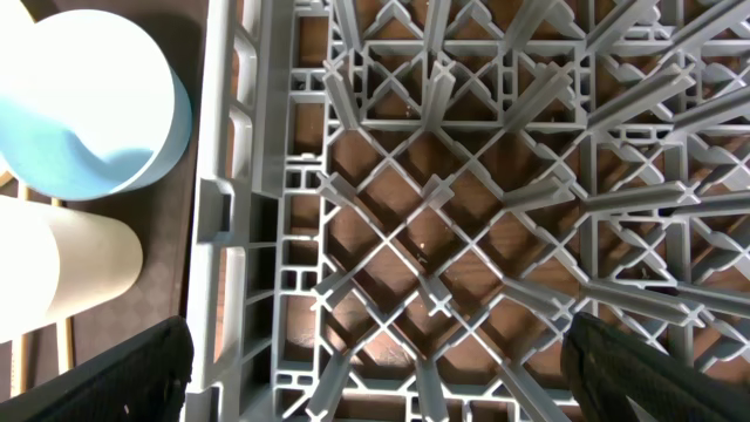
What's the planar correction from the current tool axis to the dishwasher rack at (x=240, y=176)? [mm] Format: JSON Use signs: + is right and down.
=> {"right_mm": -71, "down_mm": -2}
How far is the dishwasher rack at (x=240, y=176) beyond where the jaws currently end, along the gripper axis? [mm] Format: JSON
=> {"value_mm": 122}
